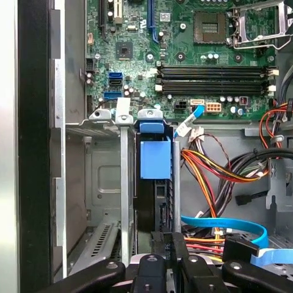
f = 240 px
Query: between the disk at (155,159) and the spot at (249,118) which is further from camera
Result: The spot at (249,118).
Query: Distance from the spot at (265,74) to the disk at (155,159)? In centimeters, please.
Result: 21.7 cm.
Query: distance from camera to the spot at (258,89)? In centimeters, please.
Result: 30.3 cm.
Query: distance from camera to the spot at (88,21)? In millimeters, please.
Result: 307 mm.
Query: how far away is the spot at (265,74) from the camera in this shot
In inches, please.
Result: 11.7 in.
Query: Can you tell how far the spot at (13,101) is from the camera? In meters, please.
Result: 0.324 m.
